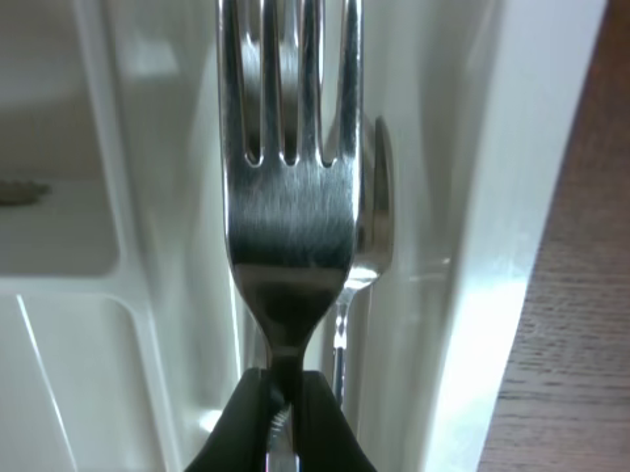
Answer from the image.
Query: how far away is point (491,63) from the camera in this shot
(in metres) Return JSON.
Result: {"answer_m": 0.083}
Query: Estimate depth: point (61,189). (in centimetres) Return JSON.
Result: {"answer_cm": 13.2}
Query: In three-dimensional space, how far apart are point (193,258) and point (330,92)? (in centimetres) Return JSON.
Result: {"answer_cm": 7.0}
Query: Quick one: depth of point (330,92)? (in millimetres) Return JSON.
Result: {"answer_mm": 81}
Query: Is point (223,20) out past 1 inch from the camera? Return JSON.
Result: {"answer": true}
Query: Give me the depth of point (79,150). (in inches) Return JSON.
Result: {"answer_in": 5.2}
